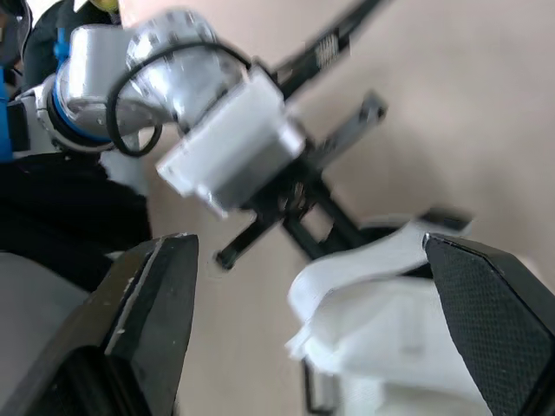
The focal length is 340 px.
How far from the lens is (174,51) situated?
0.17 m

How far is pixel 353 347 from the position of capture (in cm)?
12.9

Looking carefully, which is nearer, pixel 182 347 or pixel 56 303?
pixel 182 347

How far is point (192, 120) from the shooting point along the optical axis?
0.18 metres

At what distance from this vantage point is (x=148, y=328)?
6.1 cm

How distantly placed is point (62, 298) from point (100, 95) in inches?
7.17

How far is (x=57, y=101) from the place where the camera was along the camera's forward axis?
9.47 inches

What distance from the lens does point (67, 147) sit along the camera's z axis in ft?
0.87

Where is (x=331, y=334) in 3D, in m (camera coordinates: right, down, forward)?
(0.021, 0.049, 0.131)

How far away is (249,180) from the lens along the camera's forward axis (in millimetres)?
123

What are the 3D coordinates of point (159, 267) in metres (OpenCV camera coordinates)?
(-0.025, 0.012, 0.070)

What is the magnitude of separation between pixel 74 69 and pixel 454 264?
237 mm

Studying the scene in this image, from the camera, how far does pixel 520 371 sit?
2.48 inches

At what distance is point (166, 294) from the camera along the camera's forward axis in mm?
70

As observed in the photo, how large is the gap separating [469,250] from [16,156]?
0.32 meters

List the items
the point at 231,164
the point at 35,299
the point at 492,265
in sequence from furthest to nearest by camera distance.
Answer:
1. the point at 35,299
2. the point at 231,164
3. the point at 492,265

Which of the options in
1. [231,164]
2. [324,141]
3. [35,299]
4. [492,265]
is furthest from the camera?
[35,299]

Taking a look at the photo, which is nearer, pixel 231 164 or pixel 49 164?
pixel 231 164

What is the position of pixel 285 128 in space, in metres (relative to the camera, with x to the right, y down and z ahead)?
(0.003, -0.028, 0.118)

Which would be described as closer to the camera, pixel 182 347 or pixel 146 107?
pixel 182 347

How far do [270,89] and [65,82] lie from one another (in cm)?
17.7

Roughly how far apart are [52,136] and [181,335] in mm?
250

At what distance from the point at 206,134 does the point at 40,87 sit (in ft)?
0.74
